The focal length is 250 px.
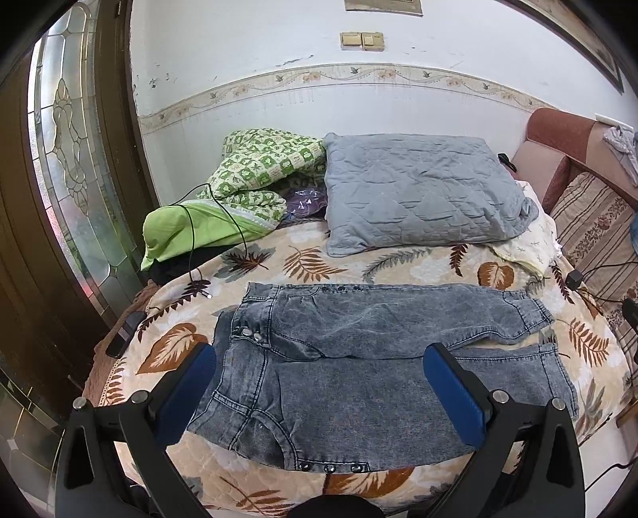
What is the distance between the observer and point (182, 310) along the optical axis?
0.489 meters

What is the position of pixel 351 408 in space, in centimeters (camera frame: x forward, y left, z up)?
(28.9, -4.4, -17.7)

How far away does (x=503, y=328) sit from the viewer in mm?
361

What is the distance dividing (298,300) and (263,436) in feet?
0.780

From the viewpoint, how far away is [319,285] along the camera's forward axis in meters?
0.516

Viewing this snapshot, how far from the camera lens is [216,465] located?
24.0cm

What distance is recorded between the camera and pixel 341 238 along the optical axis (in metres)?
0.626

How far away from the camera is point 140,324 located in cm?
44.3

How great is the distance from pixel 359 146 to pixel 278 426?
0.706 meters

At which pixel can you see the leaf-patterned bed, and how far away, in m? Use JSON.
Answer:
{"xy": [319, 262], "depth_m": 0.606}

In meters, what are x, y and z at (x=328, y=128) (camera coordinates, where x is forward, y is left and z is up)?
(0.852, -0.042, 0.583)

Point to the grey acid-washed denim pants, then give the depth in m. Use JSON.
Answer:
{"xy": [359, 358], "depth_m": 0.350}

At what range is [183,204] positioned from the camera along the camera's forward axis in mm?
558

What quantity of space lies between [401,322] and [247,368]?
0.864 ft

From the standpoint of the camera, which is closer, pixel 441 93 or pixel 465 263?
pixel 465 263

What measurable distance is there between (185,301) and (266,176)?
1.322ft

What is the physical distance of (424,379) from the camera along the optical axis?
12.29 inches

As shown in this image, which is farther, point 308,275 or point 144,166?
point 144,166

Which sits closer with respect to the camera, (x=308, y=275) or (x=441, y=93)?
(x=308, y=275)
